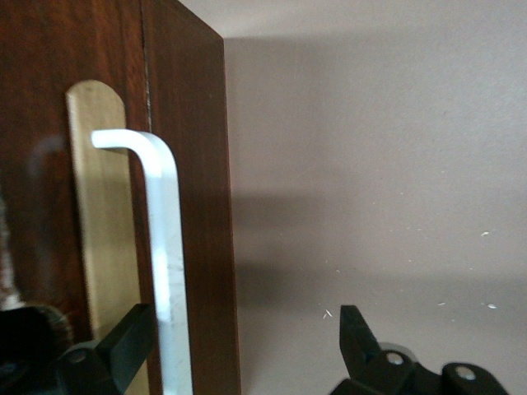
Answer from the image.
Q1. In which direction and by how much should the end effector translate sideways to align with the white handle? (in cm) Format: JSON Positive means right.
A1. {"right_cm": -3.5}

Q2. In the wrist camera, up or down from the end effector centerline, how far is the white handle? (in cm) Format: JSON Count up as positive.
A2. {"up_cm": 8.4}

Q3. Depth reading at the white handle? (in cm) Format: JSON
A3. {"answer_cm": 13.0}

